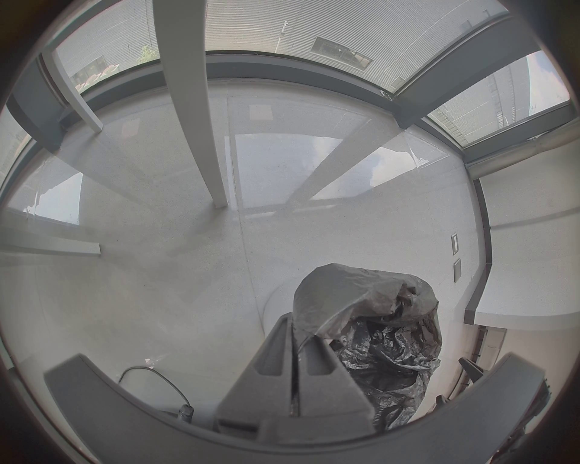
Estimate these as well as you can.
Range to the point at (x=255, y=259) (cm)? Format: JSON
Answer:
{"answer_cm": 32.3}
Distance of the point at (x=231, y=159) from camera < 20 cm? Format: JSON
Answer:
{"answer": false}
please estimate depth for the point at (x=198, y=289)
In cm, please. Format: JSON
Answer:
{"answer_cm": 28.0}
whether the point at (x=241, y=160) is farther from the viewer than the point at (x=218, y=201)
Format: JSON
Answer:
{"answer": true}
